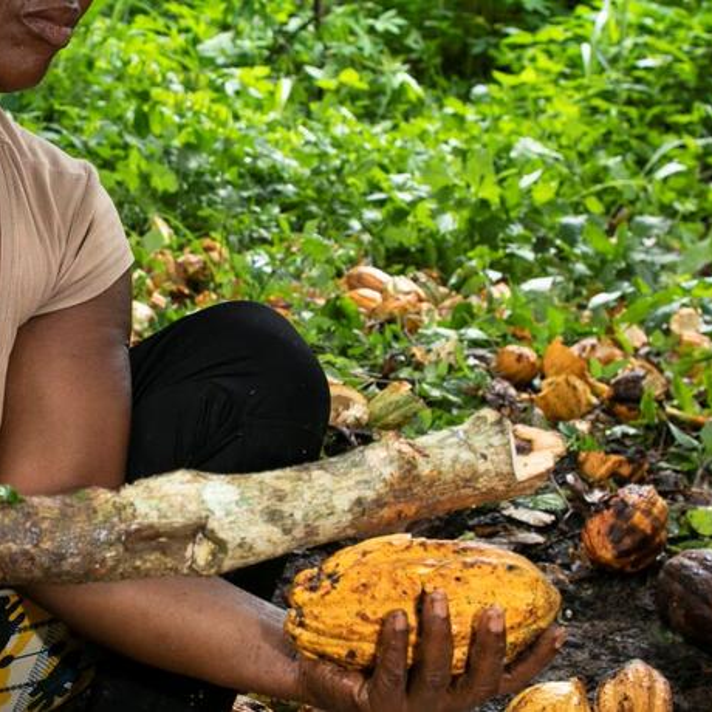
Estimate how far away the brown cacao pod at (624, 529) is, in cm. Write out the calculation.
Edge pixels: (580, 529), (668, 529)
Real size ~ 14.5 cm
Size in the image = 668 - 580 = 88 px
Focal length ~ 1730 px
Distance = focal length * real size / size in the image = 1730 * 14.5 / 88 = 285.1 cm
